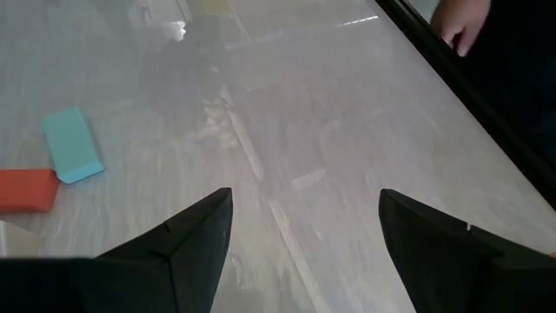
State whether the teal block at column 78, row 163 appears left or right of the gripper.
Left.
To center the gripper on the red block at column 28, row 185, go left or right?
Left.
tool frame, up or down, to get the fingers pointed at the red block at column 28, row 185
Down.
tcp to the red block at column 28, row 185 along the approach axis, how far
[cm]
9.1 cm.
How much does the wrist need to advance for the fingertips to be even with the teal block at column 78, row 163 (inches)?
4.3 in.
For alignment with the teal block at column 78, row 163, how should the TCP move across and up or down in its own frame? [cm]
16.8 cm left, 2.9 cm down.
